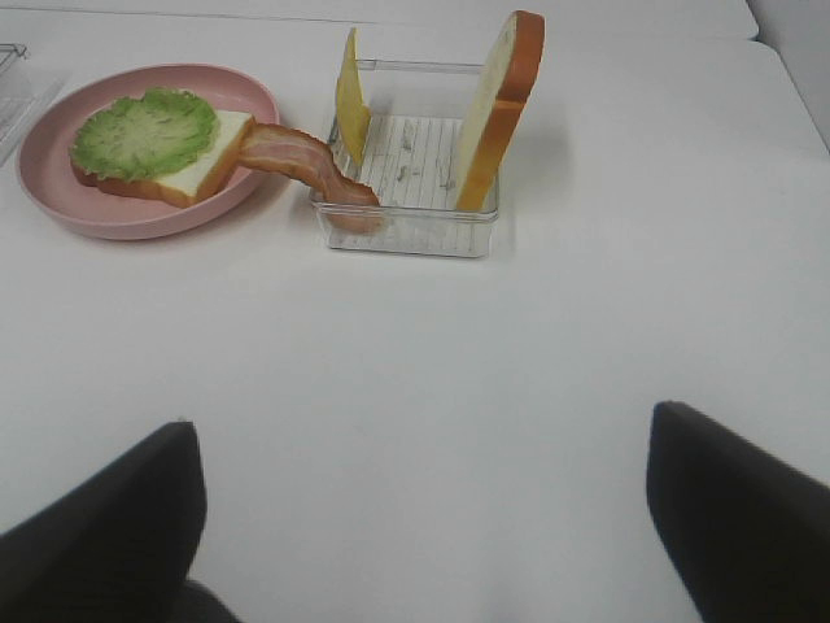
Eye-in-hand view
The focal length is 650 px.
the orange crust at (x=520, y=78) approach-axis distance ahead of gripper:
32.2 centimetres
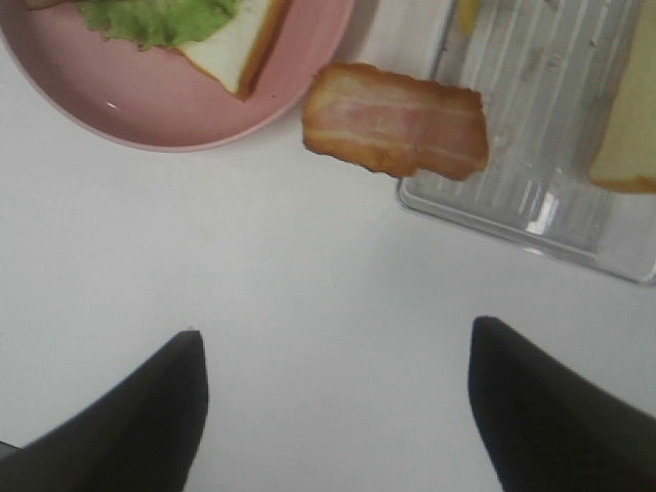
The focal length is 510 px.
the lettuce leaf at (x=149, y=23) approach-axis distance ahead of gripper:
19.5 centimetres
